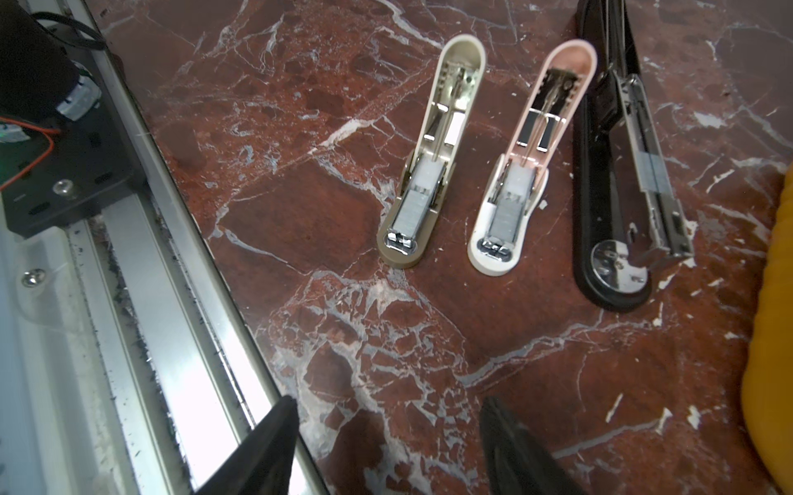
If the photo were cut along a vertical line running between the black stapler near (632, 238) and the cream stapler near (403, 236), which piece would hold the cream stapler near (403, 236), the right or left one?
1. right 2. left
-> 2. left
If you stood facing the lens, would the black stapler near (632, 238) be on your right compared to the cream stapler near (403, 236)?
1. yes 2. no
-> 2. no
